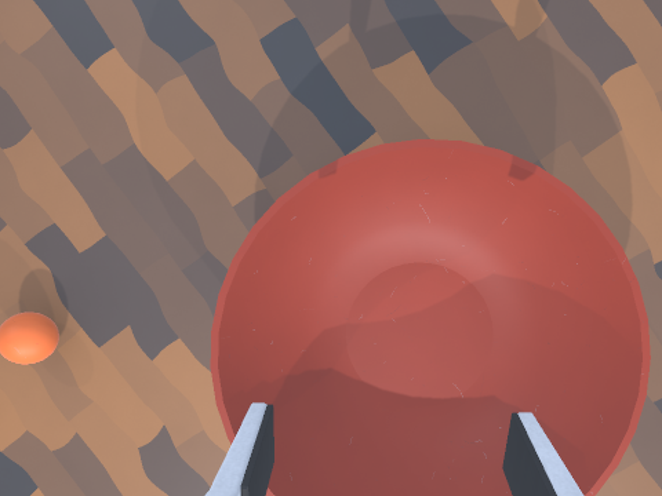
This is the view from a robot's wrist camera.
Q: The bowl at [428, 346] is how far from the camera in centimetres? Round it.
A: 23
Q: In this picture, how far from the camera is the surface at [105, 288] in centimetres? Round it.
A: 26
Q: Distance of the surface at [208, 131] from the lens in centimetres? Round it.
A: 25
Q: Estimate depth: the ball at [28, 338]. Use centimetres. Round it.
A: 24
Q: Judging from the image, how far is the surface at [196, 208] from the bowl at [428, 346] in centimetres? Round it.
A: 13
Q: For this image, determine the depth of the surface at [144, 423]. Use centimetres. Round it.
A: 26
